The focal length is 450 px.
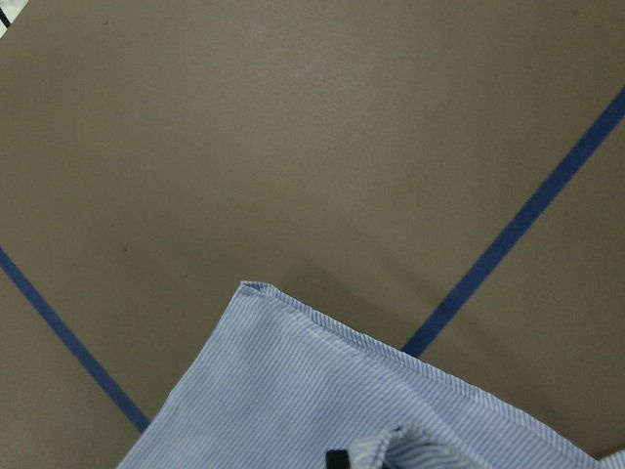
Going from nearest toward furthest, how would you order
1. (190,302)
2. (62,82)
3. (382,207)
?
1. (382,207)
2. (190,302)
3. (62,82)

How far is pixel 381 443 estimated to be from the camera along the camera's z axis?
210 mm

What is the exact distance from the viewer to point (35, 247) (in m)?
0.334

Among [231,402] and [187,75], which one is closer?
[231,402]

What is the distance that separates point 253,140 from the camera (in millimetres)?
301

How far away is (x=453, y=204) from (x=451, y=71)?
8.2 cm

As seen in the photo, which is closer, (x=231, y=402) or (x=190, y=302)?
(x=231, y=402)

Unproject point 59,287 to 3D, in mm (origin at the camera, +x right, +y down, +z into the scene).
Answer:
(-183, 39, 325)

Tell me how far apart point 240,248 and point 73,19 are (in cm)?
23.6

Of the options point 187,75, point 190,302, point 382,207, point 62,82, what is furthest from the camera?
point 62,82

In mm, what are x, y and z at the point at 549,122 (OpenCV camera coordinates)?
(133, -63, 256)

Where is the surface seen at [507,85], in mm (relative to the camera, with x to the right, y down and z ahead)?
(113, -86, 264)

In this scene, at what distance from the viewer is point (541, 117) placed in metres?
0.257

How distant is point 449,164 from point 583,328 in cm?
11.4

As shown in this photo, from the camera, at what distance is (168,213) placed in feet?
1.015

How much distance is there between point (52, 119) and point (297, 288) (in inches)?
9.30

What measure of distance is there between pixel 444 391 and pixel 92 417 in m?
0.231

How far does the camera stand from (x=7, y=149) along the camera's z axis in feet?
1.159

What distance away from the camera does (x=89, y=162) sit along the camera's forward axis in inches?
13.08

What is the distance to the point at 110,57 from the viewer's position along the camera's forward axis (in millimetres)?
340

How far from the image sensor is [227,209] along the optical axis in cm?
29.9

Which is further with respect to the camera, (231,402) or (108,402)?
(108,402)

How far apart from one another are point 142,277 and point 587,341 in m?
0.271
